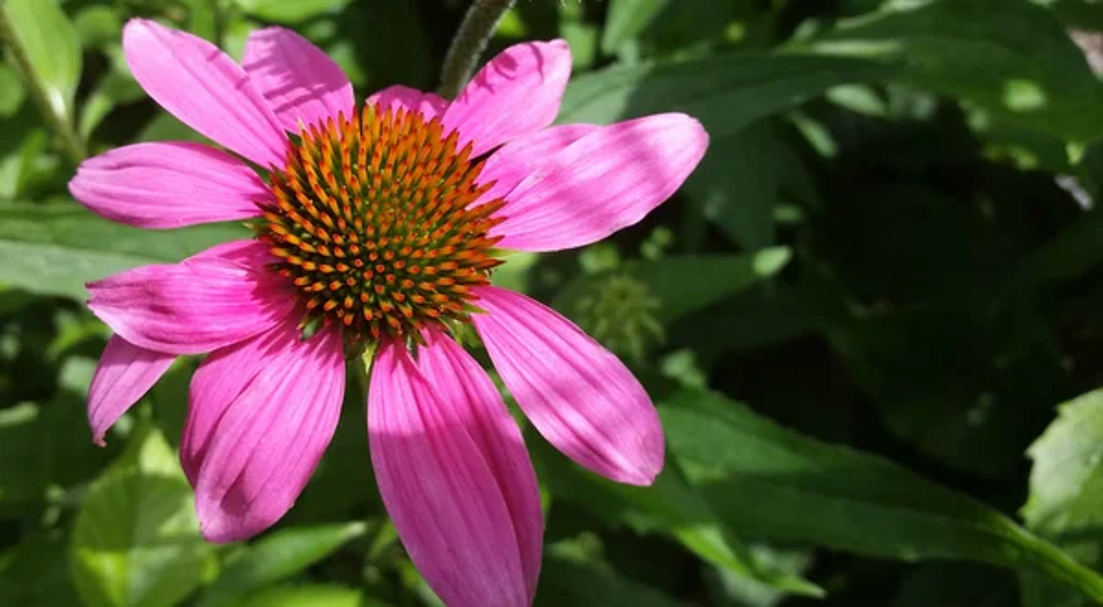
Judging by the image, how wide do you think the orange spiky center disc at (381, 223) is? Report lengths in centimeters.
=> Somewhere near 2.9 cm.
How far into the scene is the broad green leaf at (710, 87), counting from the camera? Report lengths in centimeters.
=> Looks like 24.3 cm.
